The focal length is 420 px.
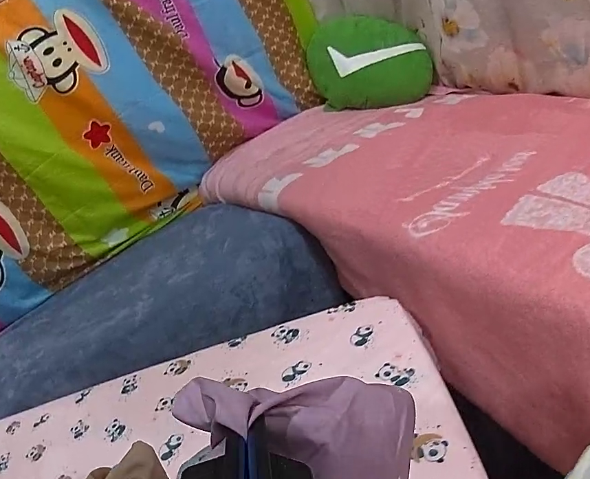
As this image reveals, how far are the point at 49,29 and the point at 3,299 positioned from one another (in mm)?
638

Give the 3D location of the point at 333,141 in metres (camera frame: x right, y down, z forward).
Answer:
(0.088, -0.223, 0.944)

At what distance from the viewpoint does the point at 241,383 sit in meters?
0.429

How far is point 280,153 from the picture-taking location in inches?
39.16

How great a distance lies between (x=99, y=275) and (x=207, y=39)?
0.648 meters

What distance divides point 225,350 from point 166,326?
9.03 inches

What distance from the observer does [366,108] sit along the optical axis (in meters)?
1.159

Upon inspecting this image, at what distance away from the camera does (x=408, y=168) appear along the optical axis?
2.262 feet

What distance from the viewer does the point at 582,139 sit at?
0.587 metres

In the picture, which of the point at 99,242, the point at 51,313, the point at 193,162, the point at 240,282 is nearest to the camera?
the point at 240,282

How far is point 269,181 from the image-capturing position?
86.0cm

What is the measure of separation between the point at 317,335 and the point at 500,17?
0.892 metres

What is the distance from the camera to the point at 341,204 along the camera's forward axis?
652 millimetres

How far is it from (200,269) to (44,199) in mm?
429

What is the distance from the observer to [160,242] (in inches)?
38.34

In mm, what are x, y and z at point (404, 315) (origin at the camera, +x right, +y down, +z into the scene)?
(121, 79, 454)

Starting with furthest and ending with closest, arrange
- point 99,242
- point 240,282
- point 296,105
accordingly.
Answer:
point 296,105 > point 99,242 > point 240,282

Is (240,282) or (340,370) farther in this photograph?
(240,282)

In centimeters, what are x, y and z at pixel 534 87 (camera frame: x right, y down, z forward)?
(60.1, -40.9, 90.6)

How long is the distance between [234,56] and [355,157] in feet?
1.597

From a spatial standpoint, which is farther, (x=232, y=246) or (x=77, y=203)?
(x=77, y=203)

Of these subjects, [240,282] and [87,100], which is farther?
[87,100]

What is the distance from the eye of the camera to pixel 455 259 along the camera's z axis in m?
0.447
